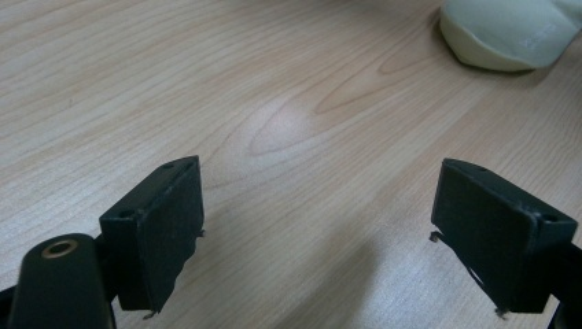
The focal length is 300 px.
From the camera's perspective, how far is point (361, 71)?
16.2 cm

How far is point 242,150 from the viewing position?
126 mm

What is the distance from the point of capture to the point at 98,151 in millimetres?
114

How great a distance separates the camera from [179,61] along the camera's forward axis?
14.3 cm

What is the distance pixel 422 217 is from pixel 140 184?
10.8 centimetres

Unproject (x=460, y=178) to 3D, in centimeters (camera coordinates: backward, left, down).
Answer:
(-8.3, -4.7, 0.4)

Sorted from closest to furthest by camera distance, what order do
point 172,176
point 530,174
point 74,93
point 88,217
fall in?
point 172,176
point 88,217
point 74,93
point 530,174

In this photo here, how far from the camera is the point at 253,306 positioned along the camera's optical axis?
0.098m

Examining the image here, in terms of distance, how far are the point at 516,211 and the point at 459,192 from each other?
19 mm

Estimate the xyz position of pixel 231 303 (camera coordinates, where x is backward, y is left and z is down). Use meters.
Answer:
(-0.098, 0.020, 0.046)

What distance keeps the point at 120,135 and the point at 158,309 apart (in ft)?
0.258

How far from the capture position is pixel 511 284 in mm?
67

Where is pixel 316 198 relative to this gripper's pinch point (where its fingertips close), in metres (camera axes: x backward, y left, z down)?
(-0.008, -0.001, 0.006)

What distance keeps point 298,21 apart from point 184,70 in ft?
0.247

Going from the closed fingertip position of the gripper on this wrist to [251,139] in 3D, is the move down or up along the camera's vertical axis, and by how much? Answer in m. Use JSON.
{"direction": "up", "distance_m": 0.019}

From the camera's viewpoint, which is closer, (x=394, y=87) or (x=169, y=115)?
(x=169, y=115)

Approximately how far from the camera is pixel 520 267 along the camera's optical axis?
65 mm

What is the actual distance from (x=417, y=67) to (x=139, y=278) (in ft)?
0.567

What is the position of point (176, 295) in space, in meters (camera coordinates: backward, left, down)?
(-0.096, 0.037, 0.042)

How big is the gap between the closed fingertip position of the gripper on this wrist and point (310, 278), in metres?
0.034

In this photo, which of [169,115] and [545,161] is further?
[545,161]

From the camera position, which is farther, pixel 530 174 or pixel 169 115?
pixel 530 174

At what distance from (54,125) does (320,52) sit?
0.419 ft

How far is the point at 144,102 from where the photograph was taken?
0.128 m

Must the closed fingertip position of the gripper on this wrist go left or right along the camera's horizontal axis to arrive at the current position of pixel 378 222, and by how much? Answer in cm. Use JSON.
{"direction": "right", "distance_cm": 2.6}

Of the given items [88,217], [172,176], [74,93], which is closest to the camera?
[172,176]

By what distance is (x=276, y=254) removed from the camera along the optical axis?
10.8 centimetres
